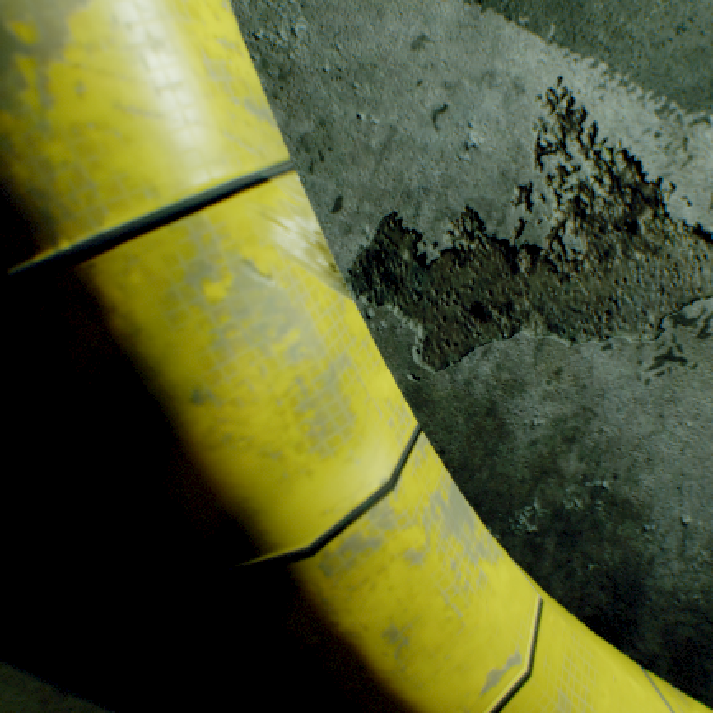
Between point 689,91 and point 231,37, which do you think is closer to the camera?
point 231,37

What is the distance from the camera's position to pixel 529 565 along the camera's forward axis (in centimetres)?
143

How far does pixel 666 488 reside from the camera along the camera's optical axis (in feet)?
4.66

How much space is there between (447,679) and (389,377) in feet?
1.66

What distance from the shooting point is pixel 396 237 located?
1449 mm

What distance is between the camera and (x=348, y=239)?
1.44 m

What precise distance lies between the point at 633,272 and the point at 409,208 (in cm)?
66

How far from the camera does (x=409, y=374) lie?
57.0 inches

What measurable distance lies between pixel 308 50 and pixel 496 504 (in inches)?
51.4

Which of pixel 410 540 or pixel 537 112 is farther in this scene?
pixel 537 112

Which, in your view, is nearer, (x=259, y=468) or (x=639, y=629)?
(x=259, y=468)

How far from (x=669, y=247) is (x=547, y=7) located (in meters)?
0.73

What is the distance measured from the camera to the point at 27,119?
0.56 metres

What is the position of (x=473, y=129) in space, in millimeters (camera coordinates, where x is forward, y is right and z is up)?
(1465, 323, 611)

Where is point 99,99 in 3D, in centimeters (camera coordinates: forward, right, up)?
(57, -26, 26)

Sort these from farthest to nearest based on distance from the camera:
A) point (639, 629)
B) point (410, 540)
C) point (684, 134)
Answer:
point (684, 134)
point (639, 629)
point (410, 540)

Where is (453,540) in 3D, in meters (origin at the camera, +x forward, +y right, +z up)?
(0.85, 0.16, -0.31)

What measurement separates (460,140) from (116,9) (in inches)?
41.8

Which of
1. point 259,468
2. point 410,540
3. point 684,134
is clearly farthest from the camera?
point 684,134

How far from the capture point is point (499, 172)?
1472 millimetres

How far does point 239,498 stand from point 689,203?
1477mm

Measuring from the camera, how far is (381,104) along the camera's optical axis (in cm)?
145

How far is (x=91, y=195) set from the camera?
1.91 feet
